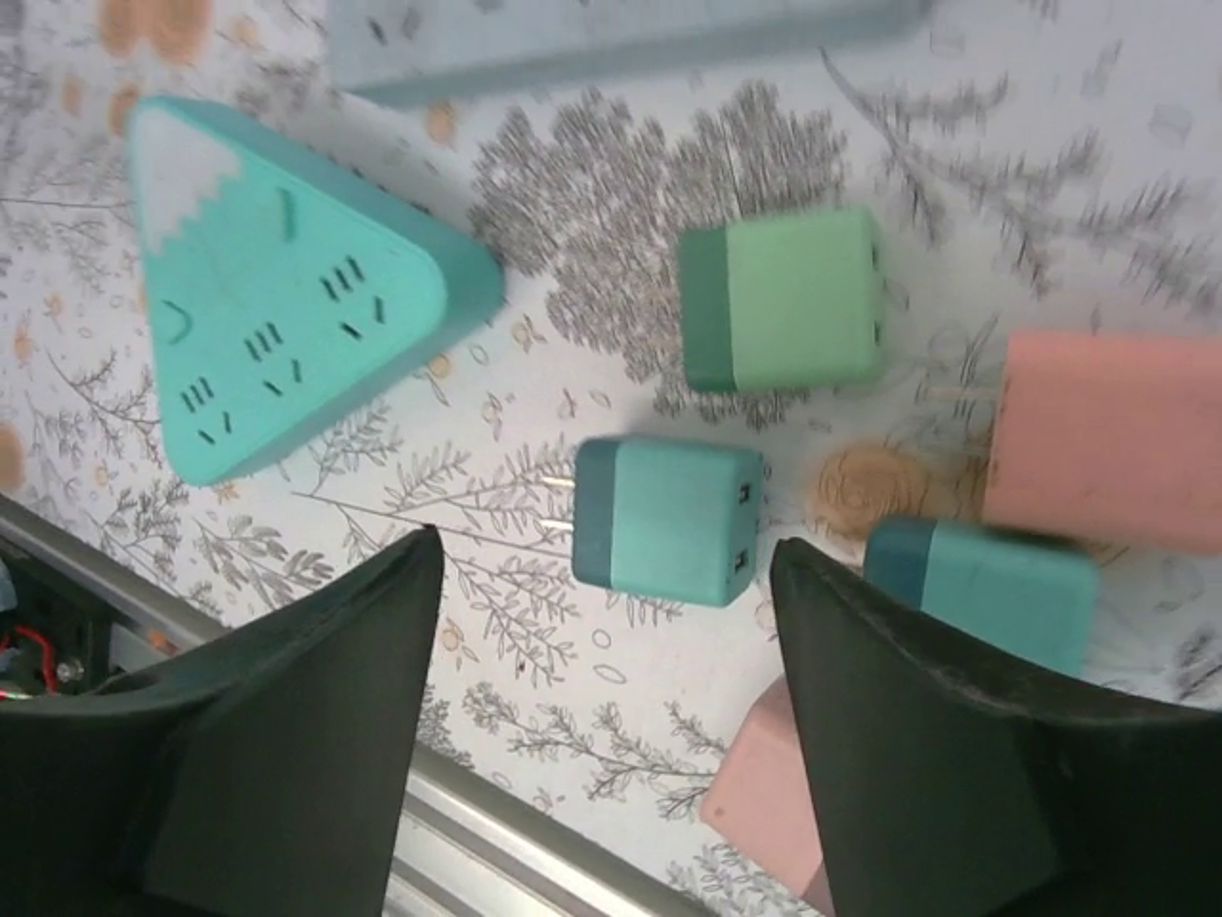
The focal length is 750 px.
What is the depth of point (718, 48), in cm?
19.5
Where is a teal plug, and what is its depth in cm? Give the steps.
Pixel: (669, 520)
Endpoints: (574, 512), (756, 527)
Size in pixels = √((756 - 574)² + (527 - 512)²) = 183 px
Real size ≈ 4.9 cm
Depth = focal length · real size / size in pixels = 750 · 4.9 / 183 = 20.1 cm
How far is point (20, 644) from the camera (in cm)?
40.3
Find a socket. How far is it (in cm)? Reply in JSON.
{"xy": [289, 287], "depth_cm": 23.8}
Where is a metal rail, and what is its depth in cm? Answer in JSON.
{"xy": [514, 860], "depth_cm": 26.3}
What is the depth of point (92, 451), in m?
0.369
